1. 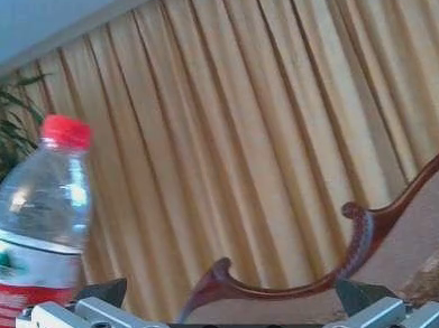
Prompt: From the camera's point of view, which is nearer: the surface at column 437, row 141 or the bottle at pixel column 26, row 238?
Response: the bottle at pixel column 26, row 238

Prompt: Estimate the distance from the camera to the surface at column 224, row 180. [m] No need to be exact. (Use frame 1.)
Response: 2.4m

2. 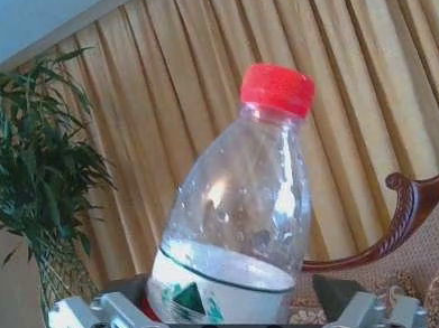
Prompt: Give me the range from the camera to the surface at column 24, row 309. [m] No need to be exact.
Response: 2.8m

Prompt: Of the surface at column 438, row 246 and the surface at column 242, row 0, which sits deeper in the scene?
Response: the surface at column 242, row 0

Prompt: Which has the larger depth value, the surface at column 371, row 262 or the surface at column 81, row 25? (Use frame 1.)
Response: the surface at column 81, row 25

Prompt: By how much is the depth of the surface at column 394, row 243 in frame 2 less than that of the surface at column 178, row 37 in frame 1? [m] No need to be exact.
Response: 0.9m

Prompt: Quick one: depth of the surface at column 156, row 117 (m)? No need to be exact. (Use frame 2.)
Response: 2.6m

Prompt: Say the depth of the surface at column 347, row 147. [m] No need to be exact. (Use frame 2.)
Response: 2.2m

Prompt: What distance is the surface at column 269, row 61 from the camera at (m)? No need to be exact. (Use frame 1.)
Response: 2.3m

